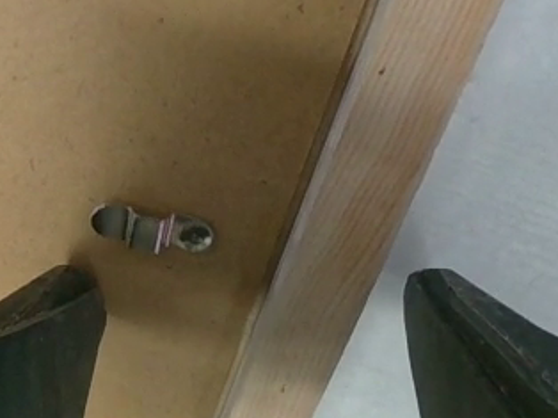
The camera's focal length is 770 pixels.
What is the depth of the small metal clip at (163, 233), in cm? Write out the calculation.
Actual span ~ 2.4 cm
Endpoints: (90, 220), (213, 242)
Span in pixels = sqrt((213 - 90)**2 + (242 - 220)**2) = 125 px
Depth = focal length * actual span / span in pixels = 770 * 2.4 / 125 = 14.8 cm
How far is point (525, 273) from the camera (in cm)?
15.3
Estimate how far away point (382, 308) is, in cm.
15.9
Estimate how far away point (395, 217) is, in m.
0.129
